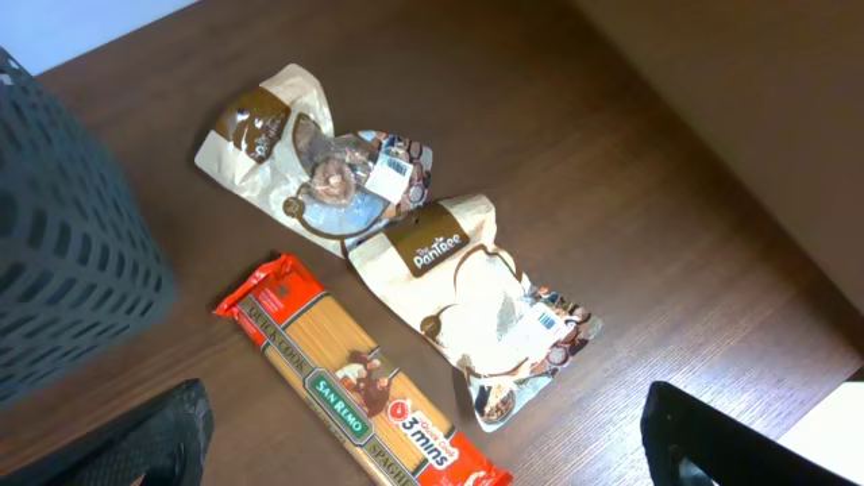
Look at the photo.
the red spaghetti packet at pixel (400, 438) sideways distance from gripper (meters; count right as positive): -0.027
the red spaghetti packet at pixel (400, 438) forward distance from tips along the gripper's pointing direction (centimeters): 21.4
